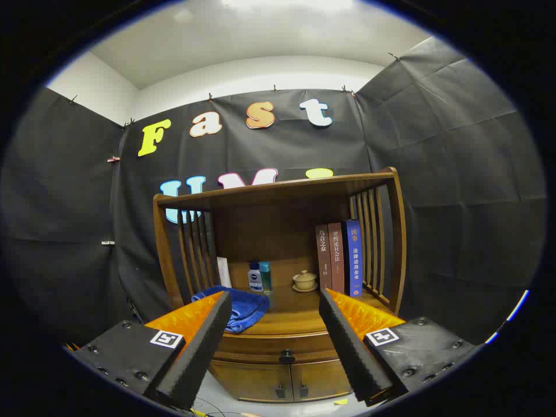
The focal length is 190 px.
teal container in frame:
true
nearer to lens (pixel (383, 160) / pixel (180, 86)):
pixel (383, 160)
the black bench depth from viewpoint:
black bench not visible
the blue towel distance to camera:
419 mm
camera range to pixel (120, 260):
952 mm
